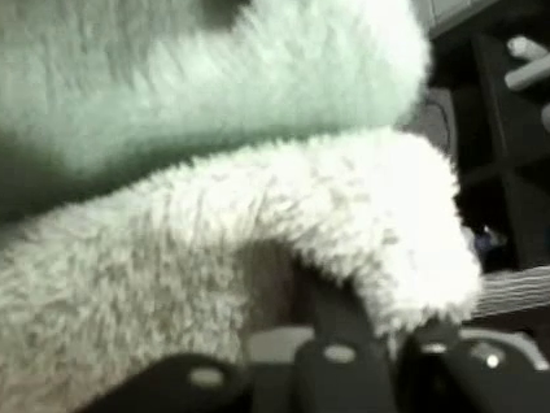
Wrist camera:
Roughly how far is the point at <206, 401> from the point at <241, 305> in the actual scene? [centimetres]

4.4 cm

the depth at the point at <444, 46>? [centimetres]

145.6 cm

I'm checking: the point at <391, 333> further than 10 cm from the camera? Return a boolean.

true

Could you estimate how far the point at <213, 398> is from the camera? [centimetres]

11.5 cm

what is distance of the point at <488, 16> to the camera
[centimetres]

138.0 cm

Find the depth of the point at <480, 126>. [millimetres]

1433 mm

